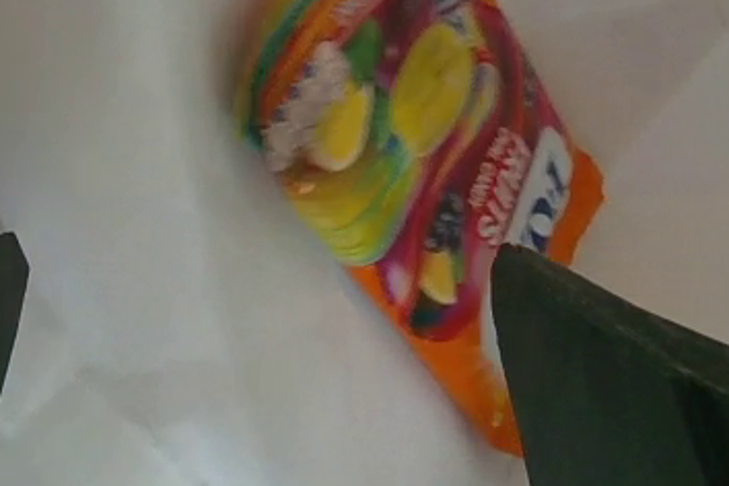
**Question:** What about the orange-yellow packet, within 5 cm of the jaw tips? Return a boolean.
**Answer:** False

